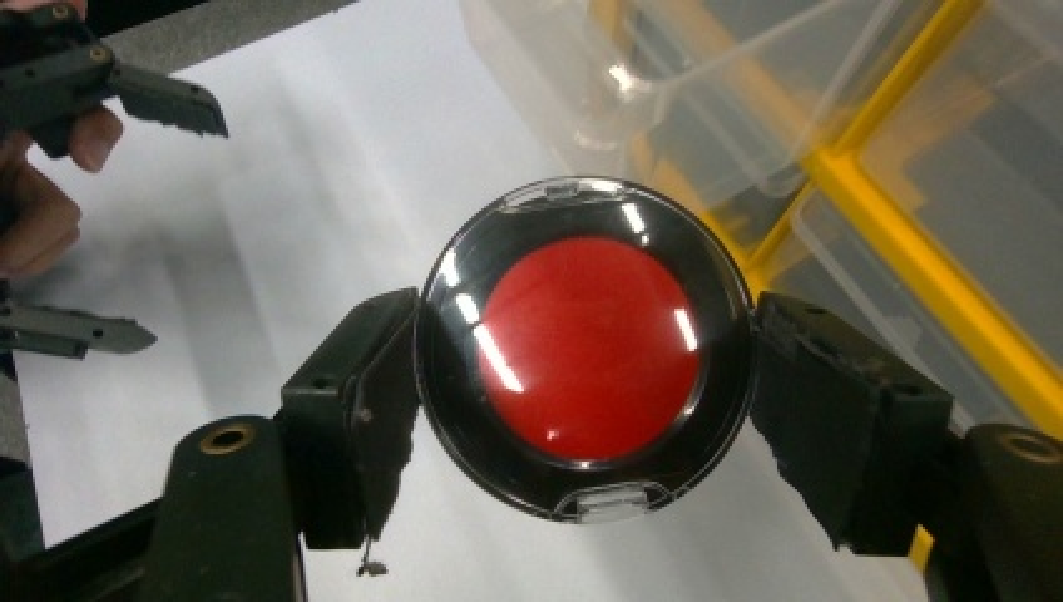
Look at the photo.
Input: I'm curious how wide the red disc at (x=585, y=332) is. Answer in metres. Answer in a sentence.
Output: It's about 0.033 metres across.
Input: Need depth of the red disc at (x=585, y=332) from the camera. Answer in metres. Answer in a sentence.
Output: It's roughly 0.084 metres from the lens.
